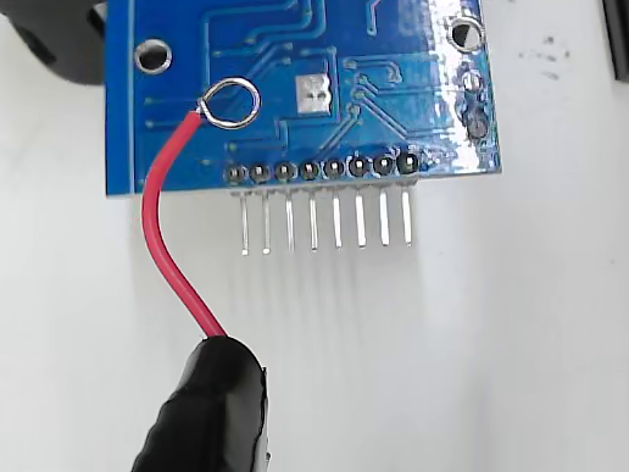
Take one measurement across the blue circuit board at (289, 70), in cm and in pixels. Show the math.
True size ≈ 8.7 cm
Edges: (105, 70), (489, 70)
Size in the image = 489 - 105 = 384 px
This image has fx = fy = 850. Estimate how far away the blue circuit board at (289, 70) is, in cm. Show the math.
Distance = focal length * true size / size in the image = 850 * 8.7 / 384 = 19.3 cm
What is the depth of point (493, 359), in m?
0.248
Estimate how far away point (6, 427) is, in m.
0.249
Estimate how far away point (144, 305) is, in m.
0.255
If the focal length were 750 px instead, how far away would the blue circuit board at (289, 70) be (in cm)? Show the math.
Distance = focal length * true size / size in the image = 750 * 8.7 / 384 = 17.0 cm
